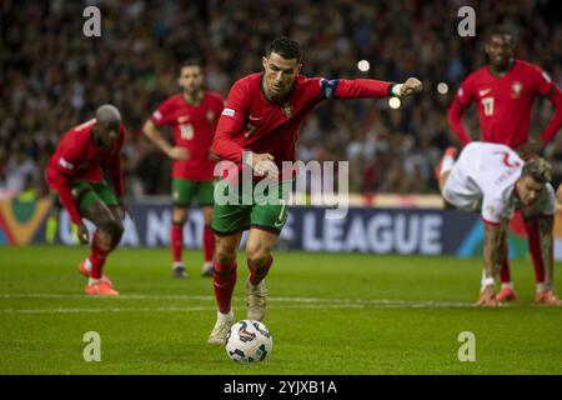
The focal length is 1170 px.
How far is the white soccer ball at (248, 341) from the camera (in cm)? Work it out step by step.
Edge pixels: (225, 342), (273, 342)
True size ≈ 34.0 cm
Apparent size = 273 - 225 = 48 px
Distance = focal length · true size / apparent size = 1170 · 34.0 / 48 = 828.8 cm
